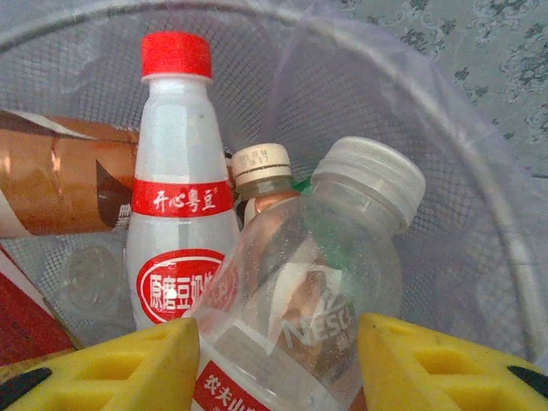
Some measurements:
Does a band rising from the image's bottom edge touch the copper-brown bottle at 60,184 before it touches the red cap at 176,56? Answer: Yes
Which side of the image has the copper-brown bottle at 60,184 in it, right or left? Answer: Left
Which direction should the white cap at 373,175 be nudged, left or right, to bring it sideways toward the copper-brown bottle at 60,184 in the picture? Answer: Left
Splitting the picture with one vertical line so the red cap at 176,56 and the beige-capped bottle at 261,167 land on different sides, which side gets the red cap at 176,56: right or left? Answer: Left
Measuring x from the photo's centre, increasing to the left, is the red cap at 176,56's horizontal error negative or positive? Answer: Positive
